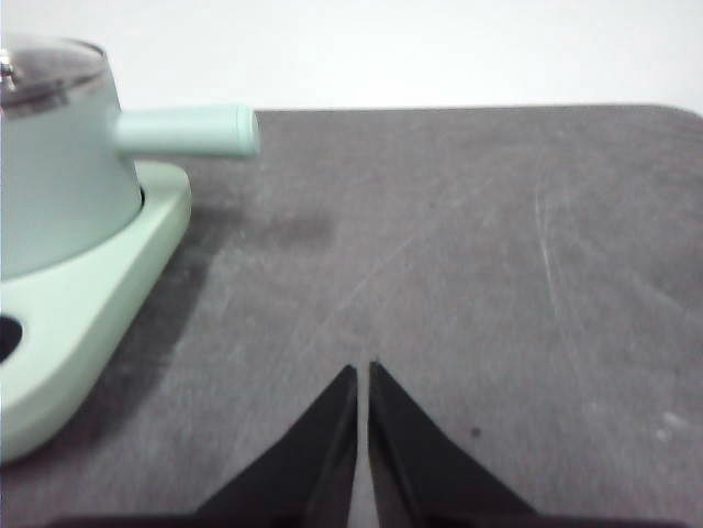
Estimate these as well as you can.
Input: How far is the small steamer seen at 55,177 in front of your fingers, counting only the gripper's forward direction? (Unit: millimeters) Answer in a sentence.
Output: Along the gripper's pointing direction, the small steamer seen at 55,177 lies ahead of the fingertips by 153 millimeters.
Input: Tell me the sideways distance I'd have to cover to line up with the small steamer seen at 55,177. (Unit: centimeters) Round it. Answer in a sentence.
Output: Measured left/right from the fingertips, the small steamer seen at 55,177 sits 16 centimeters to the left.
